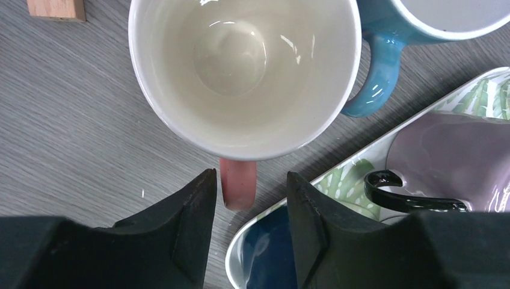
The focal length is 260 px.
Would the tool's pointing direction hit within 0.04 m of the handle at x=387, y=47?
nope
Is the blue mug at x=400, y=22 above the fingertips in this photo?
yep
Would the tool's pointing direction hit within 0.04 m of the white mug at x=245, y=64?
yep
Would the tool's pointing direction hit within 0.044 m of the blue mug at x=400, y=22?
nope
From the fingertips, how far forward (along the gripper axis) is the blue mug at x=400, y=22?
1.8 cm
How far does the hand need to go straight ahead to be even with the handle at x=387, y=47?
2.5 cm
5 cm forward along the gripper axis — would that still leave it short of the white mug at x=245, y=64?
yep
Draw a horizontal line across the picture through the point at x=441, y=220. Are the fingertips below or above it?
above
